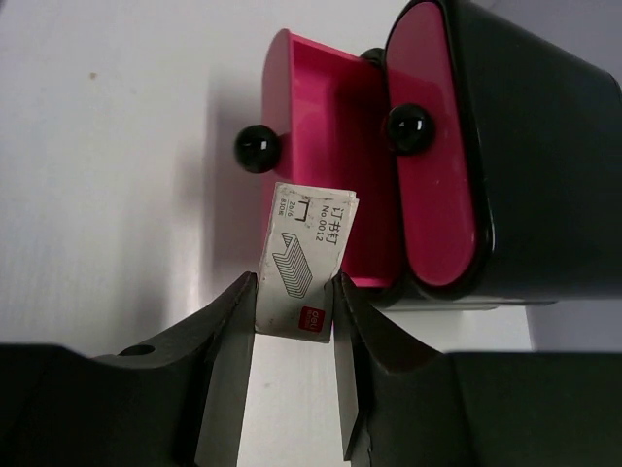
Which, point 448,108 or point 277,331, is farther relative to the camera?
point 448,108

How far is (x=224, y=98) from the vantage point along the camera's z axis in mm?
342

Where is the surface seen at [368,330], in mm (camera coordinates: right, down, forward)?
(14, 21, 89)

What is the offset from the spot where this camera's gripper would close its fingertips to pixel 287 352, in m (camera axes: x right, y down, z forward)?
(-0.014, 0.077, 0.166)

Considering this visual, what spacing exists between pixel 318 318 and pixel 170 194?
0.209m

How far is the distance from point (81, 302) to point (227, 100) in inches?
8.11

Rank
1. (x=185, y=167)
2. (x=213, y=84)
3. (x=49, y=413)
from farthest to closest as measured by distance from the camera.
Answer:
1. (x=213, y=84)
2. (x=185, y=167)
3. (x=49, y=413)

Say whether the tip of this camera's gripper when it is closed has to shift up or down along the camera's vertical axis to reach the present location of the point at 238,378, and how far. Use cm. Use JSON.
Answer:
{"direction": "down", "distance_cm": 2.3}

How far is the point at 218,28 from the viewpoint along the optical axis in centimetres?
35.6

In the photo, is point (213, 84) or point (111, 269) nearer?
point (111, 269)

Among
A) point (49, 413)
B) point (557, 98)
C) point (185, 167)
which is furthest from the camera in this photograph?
point (185, 167)

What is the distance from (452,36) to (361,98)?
89 millimetres

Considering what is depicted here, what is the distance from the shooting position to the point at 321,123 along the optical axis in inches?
11.11

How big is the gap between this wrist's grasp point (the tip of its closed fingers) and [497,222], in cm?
11.1

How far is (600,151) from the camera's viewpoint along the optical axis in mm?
264

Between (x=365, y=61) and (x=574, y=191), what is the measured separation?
16.5cm

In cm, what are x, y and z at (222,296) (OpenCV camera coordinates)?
(-2.7, 1.7, 11.5)

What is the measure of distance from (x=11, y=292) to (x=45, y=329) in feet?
0.102

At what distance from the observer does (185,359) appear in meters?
0.066

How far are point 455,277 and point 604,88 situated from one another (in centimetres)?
22.3

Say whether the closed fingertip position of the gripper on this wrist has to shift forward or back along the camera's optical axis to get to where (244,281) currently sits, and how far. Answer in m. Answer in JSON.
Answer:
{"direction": "back", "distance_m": 0.018}

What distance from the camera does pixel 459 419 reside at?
0.034 m

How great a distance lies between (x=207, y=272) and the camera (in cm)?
30.0

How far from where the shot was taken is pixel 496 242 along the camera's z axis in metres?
0.190

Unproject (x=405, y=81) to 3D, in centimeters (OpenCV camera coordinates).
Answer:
(6.0, -10.1, 24.2)

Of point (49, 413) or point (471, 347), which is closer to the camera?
point (49, 413)

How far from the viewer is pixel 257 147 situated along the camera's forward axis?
0.228 m
